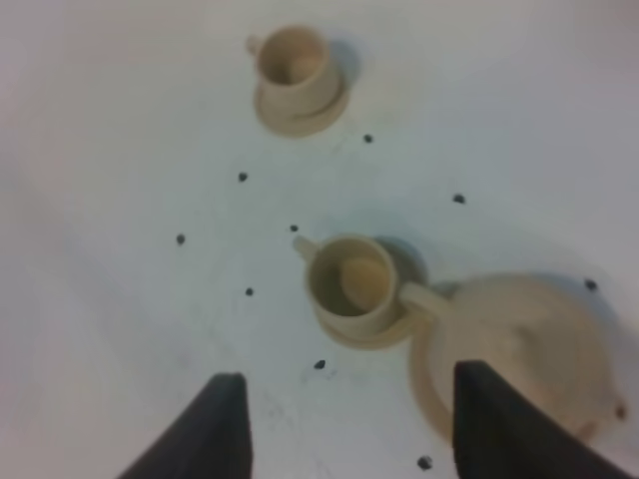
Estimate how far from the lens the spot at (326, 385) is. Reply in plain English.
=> It's roughly 36.6 cm from the lens.
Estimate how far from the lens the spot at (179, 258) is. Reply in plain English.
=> It's roughly 42.8 cm from the lens.
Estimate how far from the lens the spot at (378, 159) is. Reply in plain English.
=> It's roughly 41.6 cm from the lens.
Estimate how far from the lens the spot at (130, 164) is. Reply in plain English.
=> It's roughly 46.6 cm from the lens.
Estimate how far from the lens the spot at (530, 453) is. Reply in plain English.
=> It's roughly 8.3 cm from the lens.
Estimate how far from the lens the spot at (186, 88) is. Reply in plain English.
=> It's roughly 48.0 cm from the lens.
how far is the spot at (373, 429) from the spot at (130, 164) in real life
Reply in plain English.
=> Best guess: 26.8 cm.
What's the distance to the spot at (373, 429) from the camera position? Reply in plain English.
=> About 35.2 cm from the camera.
